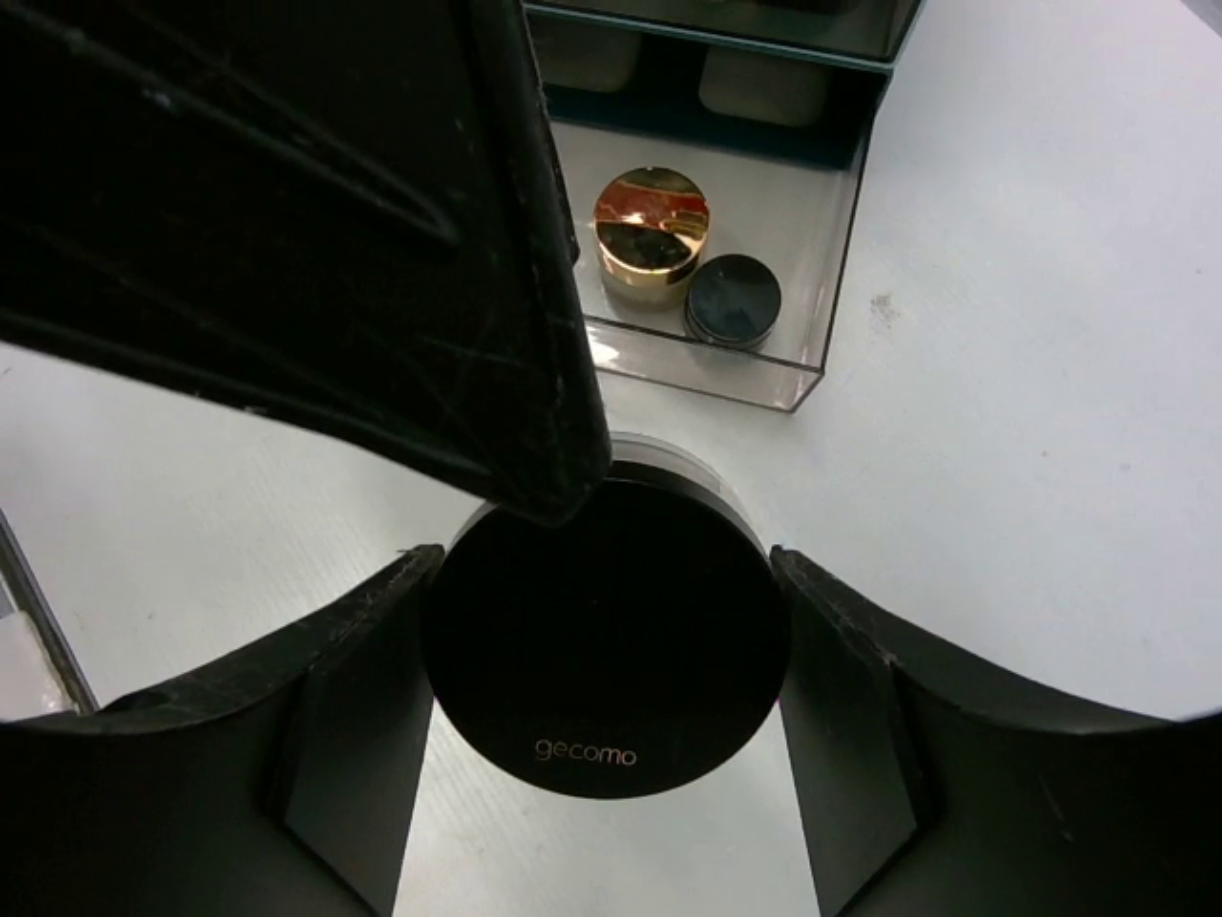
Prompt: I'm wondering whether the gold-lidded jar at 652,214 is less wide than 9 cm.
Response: yes

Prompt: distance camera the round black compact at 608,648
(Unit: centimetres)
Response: about 12.6 cm

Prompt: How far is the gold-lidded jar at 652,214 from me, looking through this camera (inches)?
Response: about 13.9 in

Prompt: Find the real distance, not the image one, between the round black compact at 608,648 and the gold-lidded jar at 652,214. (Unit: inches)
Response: about 10.7 in

